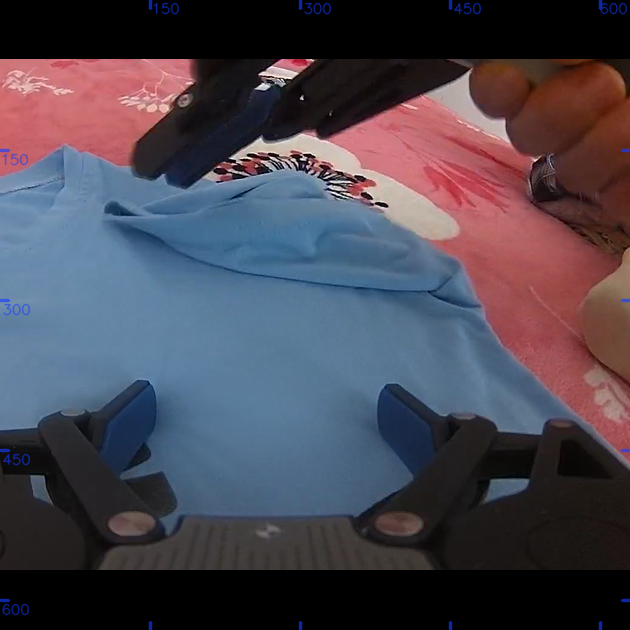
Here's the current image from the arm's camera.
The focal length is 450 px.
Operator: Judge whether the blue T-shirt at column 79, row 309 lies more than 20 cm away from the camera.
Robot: No.
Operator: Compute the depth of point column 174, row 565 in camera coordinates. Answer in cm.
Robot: 5.3 cm.
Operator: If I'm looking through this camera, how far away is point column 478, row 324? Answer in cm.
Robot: 21.3 cm.
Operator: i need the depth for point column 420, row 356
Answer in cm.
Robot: 19.2 cm.
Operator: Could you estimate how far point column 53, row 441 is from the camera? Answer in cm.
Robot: 7.8 cm.
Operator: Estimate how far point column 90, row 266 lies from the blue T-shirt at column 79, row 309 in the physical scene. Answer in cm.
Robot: 3.0 cm.
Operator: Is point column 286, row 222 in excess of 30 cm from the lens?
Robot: No.
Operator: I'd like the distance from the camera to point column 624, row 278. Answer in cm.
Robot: 21.5 cm.
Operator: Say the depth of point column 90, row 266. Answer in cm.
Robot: 19.4 cm.
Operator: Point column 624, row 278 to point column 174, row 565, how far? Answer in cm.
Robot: 26.0 cm.
